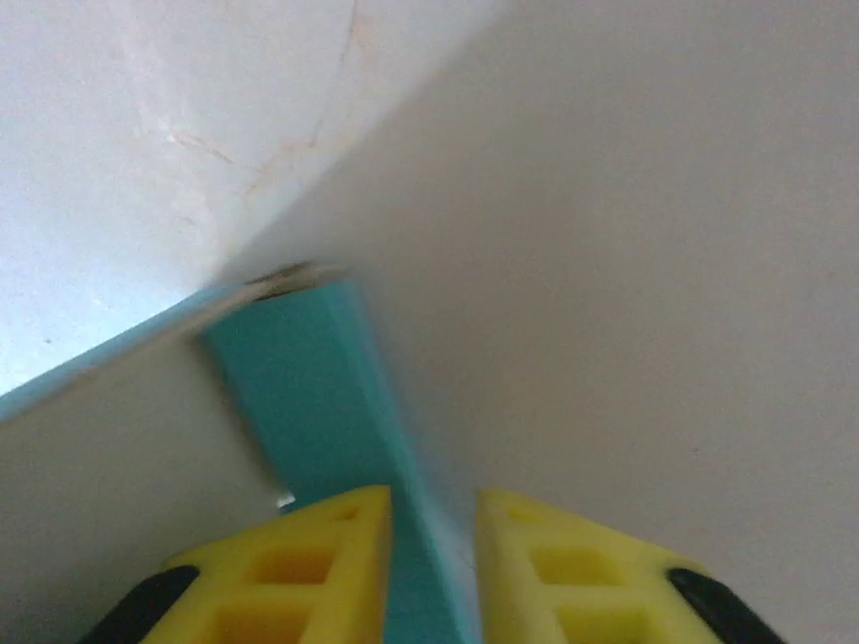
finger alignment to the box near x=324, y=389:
left by 0.018m, then up by 0.024m
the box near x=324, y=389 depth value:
0.086m
